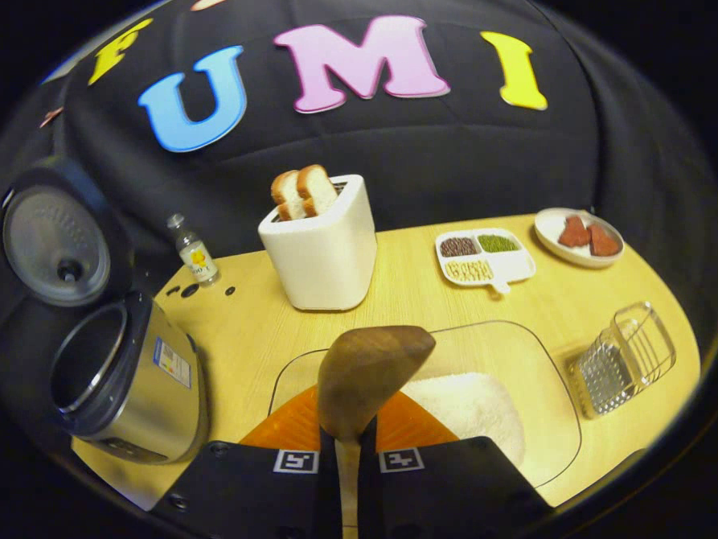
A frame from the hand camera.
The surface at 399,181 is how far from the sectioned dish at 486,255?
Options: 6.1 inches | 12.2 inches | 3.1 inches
12.2 inches
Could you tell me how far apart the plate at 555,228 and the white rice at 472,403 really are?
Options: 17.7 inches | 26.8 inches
17.7 inches
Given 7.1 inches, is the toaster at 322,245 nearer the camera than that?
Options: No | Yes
No
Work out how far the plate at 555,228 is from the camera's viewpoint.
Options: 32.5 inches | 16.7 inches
16.7 inches
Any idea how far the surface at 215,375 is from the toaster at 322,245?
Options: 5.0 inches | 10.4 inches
10.4 inches
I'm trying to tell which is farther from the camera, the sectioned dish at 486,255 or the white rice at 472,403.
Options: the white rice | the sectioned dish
the sectioned dish
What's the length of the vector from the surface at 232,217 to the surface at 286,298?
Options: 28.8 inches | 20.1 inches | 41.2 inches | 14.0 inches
14.0 inches
